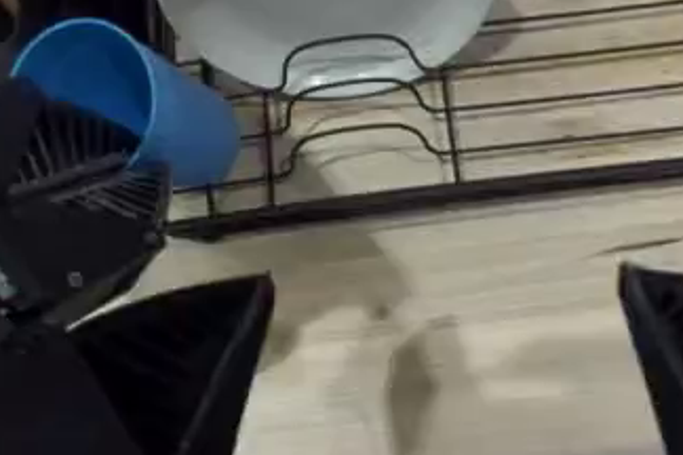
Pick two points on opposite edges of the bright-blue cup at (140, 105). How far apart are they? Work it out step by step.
True size ≈ 10.8 cm
Edges: (37, 37), (230, 165)
Size in pixels = √((230 − 37)² + (165 − 37)²) = 232 px
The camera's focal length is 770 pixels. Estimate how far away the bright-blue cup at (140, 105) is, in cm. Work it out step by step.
Depth = focal length × true size / size in pixels = 770 × 10.8 / 232 = 35.8 cm
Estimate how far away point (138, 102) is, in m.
0.39
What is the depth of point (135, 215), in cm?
29.7
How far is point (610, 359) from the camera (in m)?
0.44
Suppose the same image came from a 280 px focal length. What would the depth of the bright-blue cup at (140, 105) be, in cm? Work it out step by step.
Depth = focal length × true size / size in pixels = 280 × 10.8 / 232 = 13.0 cm
